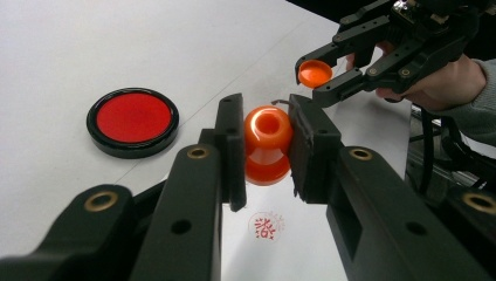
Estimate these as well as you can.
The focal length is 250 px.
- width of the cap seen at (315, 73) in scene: 2.8 centimetres
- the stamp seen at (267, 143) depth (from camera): 10.2 centimetres
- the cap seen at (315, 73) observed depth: 20.5 centimetres
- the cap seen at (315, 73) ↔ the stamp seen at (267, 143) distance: 12.7 centimetres
